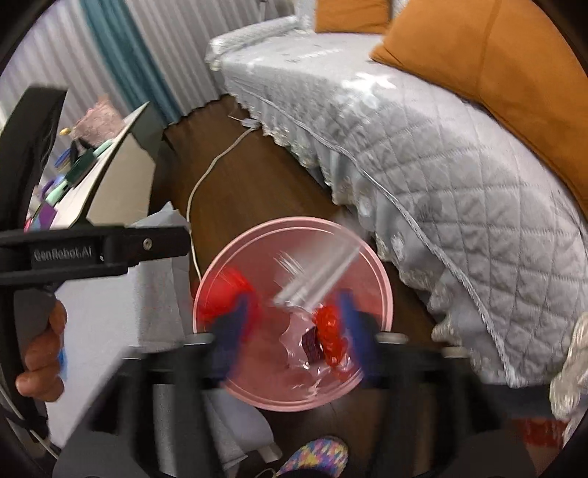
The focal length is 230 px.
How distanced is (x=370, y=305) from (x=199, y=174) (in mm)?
988

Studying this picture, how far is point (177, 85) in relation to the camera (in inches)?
57.67

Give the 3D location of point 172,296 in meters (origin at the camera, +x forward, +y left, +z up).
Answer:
(0.330, 0.203, -0.091)

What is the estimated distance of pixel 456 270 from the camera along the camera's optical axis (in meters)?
0.222

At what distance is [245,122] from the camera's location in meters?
1.126

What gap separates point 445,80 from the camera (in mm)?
170

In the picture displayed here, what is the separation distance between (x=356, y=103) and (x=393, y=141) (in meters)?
0.077

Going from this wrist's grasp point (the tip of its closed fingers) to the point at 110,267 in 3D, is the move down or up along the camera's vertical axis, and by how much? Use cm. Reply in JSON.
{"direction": "up", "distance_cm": 2.7}

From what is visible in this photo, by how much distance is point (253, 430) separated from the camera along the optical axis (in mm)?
208

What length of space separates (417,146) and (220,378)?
25.5 centimetres

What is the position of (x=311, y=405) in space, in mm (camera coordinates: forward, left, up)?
(180, -17, -161)

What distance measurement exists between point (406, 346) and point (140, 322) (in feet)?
1.044

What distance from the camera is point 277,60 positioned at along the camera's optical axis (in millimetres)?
474

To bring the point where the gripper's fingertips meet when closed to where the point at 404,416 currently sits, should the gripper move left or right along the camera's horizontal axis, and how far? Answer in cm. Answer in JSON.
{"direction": "right", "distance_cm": 2.8}

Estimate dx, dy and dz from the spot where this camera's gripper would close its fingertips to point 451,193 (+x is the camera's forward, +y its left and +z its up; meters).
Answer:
(0.053, -0.156, 0.085)

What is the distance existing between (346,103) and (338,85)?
3.8cm

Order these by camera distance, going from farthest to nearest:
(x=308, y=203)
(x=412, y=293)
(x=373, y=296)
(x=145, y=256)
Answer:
(x=308, y=203) → (x=412, y=293) → (x=373, y=296) → (x=145, y=256)

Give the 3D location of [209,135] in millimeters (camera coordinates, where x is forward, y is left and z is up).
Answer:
(1243, 534, 672)

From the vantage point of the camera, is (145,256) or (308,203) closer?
(145,256)

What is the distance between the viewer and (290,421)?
0.366 metres

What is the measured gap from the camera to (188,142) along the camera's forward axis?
1.288m

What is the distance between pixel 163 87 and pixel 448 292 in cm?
228.5

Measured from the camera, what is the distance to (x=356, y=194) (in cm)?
41.0

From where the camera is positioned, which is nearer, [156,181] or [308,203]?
[308,203]

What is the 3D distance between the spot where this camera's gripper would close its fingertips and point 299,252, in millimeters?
229

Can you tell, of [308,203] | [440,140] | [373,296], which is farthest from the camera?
[308,203]

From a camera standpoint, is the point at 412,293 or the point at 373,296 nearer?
the point at 373,296
